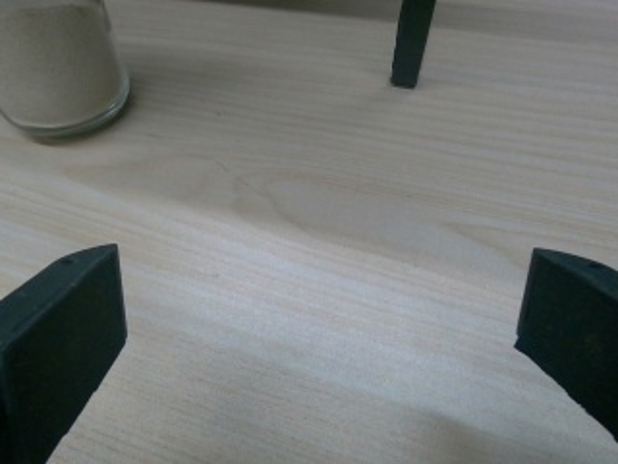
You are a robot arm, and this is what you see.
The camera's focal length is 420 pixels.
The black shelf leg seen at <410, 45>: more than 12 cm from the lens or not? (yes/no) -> yes
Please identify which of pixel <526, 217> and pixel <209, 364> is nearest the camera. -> pixel <209, 364>
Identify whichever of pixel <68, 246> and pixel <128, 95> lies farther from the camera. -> pixel <128, 95>
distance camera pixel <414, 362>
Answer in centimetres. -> ~16.8 cm
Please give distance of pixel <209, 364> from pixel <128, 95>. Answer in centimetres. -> ~21.5 cm
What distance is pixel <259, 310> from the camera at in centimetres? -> ~18.2 cm
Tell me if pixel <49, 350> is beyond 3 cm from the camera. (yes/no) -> yes
